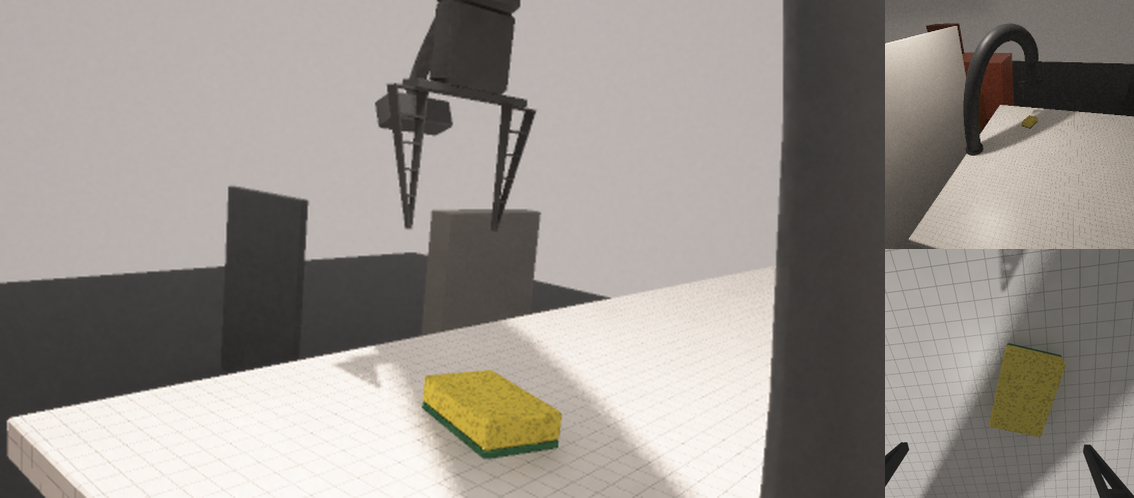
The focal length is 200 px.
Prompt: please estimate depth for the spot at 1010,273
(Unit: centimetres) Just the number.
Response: 19.7

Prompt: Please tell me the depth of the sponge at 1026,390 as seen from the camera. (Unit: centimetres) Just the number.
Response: 21.6

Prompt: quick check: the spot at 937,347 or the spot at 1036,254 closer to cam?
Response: spot at 1036,254

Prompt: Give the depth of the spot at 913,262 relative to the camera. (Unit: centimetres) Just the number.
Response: 20.1

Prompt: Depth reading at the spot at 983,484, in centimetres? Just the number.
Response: 32.0

